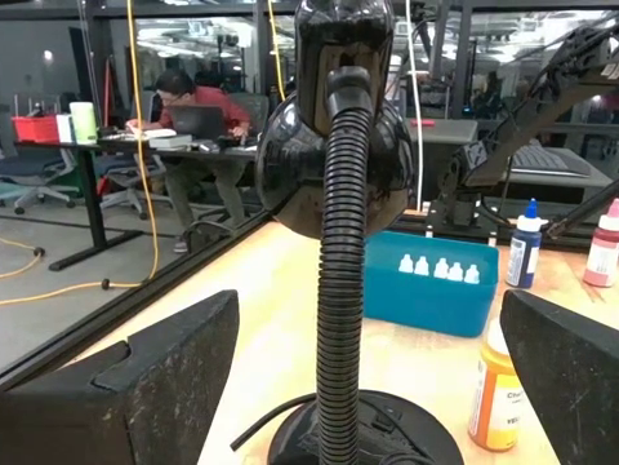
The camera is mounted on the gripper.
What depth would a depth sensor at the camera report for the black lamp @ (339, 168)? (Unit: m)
Roughly 0.20 m from the viewpoint.

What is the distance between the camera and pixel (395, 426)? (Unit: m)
Estimated at 0.29 m.

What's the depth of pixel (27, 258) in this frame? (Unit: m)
About 2.81 m.

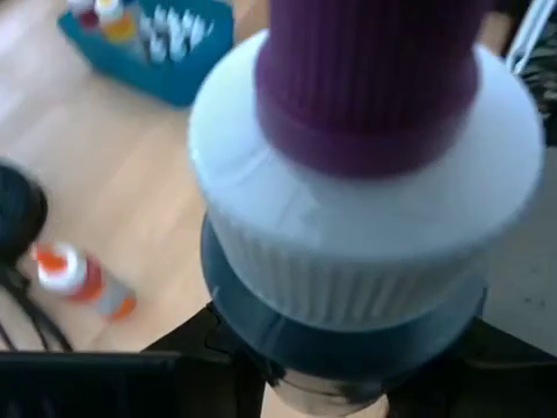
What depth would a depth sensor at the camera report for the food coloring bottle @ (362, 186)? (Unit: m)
Roughly 0.05 m from the viewpoint.

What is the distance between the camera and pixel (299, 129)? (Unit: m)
Estimated at 0.05 m.

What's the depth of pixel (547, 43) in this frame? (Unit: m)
About 0.48 m.

